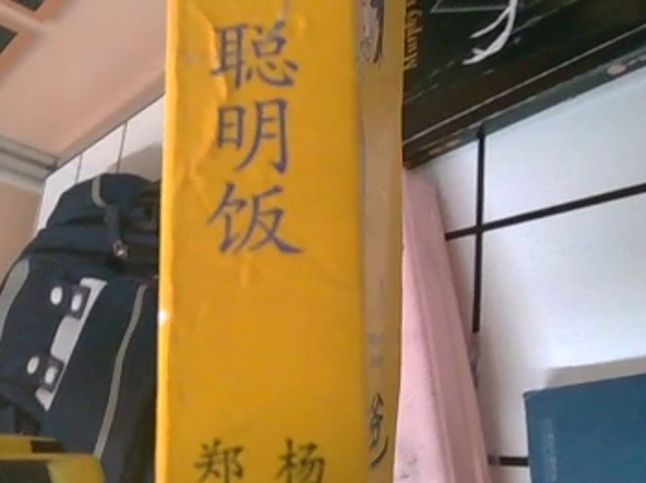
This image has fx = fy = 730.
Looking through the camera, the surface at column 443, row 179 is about 35.6 cm away.
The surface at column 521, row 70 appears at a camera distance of 32.2 cm.
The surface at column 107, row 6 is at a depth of 58.4 cm.
